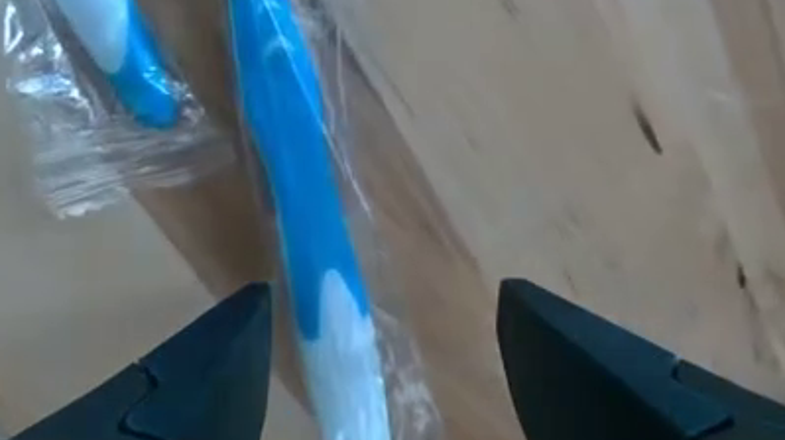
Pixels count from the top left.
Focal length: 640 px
Q1. Across and up/down, how far is the blue toothbrush @ (294,215) from where the TCP is pointing? In cm, please. Just the number. Count left and down as positive.
A1. [+1.7, -1.7]

